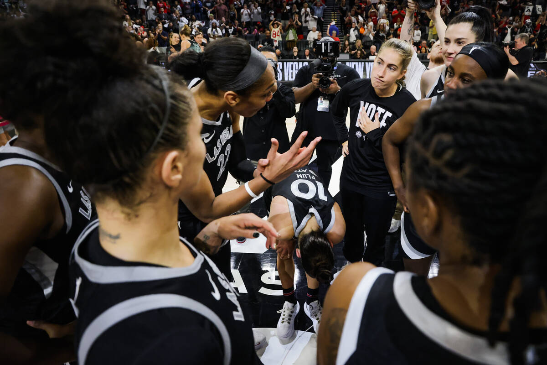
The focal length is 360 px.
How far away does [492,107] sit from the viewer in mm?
621

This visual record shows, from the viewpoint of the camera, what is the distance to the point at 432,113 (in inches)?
28.0

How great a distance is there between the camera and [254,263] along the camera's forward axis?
10.7 feet

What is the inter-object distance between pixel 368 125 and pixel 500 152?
2139mm

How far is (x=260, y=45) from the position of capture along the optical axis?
40.5 feet

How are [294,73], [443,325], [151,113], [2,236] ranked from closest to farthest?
[443,325]
[151,113]
[2,236]
[294,73]

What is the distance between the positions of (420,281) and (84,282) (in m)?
0.78

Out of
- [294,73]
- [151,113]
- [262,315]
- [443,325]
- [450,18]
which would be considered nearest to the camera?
[443,325]

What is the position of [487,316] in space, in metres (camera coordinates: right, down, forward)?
(0.39, 0.24, 0.66)

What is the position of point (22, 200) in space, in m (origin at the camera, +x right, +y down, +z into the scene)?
(-0.76, 0.05, 1.08)

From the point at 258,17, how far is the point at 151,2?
4476 mm

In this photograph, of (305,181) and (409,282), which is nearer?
(409,282)

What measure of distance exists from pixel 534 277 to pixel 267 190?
2.71 metres

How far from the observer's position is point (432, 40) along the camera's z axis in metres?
12.2

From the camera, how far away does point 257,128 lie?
12.0 feet

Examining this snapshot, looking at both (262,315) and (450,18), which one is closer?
(262,315)

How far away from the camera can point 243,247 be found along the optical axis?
3.52 meters

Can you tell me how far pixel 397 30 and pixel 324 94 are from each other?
37.4 feet

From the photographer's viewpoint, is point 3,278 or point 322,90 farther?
point 322,90

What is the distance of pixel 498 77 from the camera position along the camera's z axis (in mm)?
1972

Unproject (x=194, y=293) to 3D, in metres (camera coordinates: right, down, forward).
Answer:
(-0.19, 0.26, 0.86)

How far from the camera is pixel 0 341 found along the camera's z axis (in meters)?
1.20

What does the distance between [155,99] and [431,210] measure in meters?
0.64
